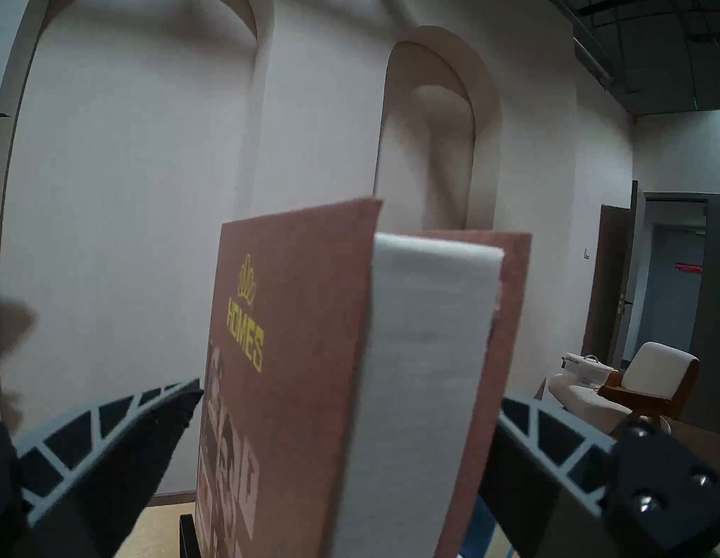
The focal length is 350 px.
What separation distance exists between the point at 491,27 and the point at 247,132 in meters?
1.483

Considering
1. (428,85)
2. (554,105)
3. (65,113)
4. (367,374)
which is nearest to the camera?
(367,374)

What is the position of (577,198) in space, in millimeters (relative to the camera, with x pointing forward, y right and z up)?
(2775, 1783, 651)

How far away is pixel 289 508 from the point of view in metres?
0.075

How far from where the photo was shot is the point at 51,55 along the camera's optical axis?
865 millimetres

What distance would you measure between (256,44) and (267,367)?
154.0 centimetres

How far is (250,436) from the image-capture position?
10.8 cm

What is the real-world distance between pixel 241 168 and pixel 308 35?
1.803ft

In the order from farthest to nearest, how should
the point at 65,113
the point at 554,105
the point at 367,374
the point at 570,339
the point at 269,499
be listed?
the point at 570,339, the point at 554,105, the point at 65,113, the point at 269,499, the point at 367,374

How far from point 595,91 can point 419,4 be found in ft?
7.940

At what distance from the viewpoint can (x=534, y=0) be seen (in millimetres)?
1981

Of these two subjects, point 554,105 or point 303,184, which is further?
point 554,105

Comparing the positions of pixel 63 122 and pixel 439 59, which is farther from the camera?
pixel 439 59

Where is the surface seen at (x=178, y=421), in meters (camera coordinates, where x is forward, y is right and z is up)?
(0.089, -0.051, -0.041)

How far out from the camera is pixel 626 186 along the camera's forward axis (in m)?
3.376

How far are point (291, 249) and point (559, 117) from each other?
2.662m

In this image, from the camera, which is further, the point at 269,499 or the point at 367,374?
the point at 269,499

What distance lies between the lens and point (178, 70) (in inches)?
43.69

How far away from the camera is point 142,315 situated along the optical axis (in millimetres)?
1130

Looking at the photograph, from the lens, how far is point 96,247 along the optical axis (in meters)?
1.029

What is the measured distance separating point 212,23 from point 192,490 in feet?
6.069

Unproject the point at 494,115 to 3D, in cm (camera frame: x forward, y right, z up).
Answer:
(185.7, 74.0, 89.0)

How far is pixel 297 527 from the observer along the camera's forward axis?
0.231 feet
